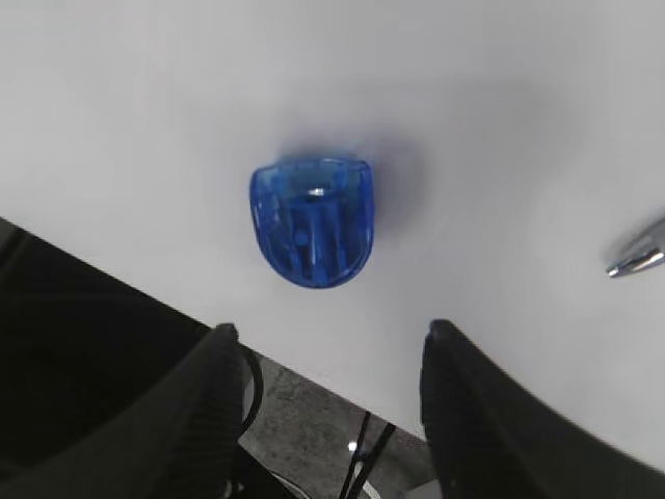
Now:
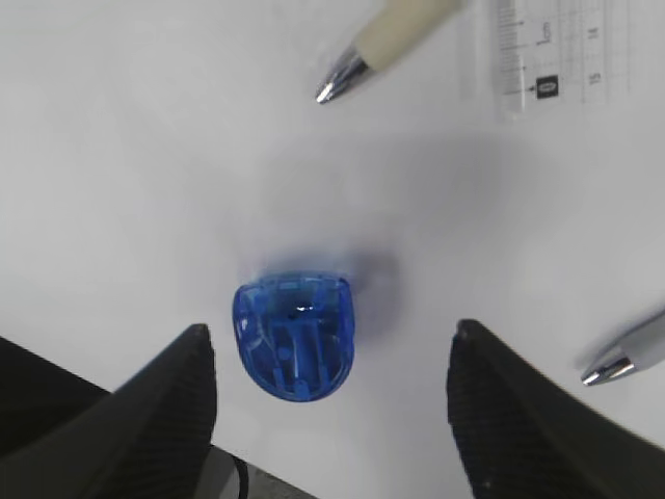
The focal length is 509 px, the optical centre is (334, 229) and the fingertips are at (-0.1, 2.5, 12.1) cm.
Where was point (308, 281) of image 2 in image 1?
[328, 161]
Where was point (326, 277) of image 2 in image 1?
[347, 158]
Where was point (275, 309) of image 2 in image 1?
[293, 190]
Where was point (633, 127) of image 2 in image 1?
out of view
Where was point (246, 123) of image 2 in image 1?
out of view
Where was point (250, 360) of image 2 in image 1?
[267, 243]
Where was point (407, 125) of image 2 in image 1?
out of view
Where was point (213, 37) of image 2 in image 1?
out of view
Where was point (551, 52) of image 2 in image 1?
out of view
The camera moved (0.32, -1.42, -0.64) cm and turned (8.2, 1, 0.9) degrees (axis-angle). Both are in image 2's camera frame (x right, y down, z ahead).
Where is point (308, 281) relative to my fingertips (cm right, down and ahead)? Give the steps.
Match in image 1: (328, 161)
Lens distortion: small
Corrected for the turn = (328, 161) rotated by (-8.2, -1, -0.9) degrees = (319, 234)
Disparity in y = 234 − 281 = -47 px
Pixels from centre = 234 − 229 = 5 px
Depth = (focal length × move down − pixels from centre × move ahead) ÷ disparity = (509 × (-1.42) − 5 × (-0.64)) ÷ (-47) = (-722.78 − (-3.2)) ÷ (-47) = -719.58 ÷ (-47) = 15.3 cm
Right of the camera = (x − centre x) × depth ÷ focal length = (308 − 334) × 15.3 ÷ 509 = -0.8 cm
Down from the camera = (y − centre y) × depth ÷ focal length = (281 − 229) × 15.3 ÷ 509 = 1.6 cm
Offset = (right, down, depth) − fingertips = (-0.8, 1.6, 15.3) − (-0.1, 2.5, 12.1) = (-0.7, -0.9, 3.2) cm
Between the fingers? no
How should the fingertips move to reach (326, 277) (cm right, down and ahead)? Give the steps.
Match in image 1: (347, 158)
Lens distortion: small
Corrected for the turn = (347, 158) rotated by (-8.2, -1, -0.9) degrees = (337, 231)
Disparity in y = 231 − 277 = -46 px
Pixels from centre = 231 − 229 = 2 px
Depth = (focal length × move down − pixels from centre × move ahead) ÷ disparity = (509 × (-1.42) − 2 × (-0.64)) ÷ (-46) = (-722.78 − (-1.28)) ÷ (-46) = -721.5 ÷ (-46) = 15.7 cm
Right of the camera = (x − centre x) × depth ÷ focal length = (326 − 334) × 15.7 ÷ 509 = -0.2 cm
Down from the camera = (y − centre y) × depth ÷ focal length = (277 − 229) × 15.7 ÷ 509 = 1.5 cm
Offset = (right, down, depth) − fingertips = (-0.2, 1.5, 15.7) − (-0.1, 2.5, 12.1) = (-0.1, -1.0, 3.6) cm
Between the fingers? no
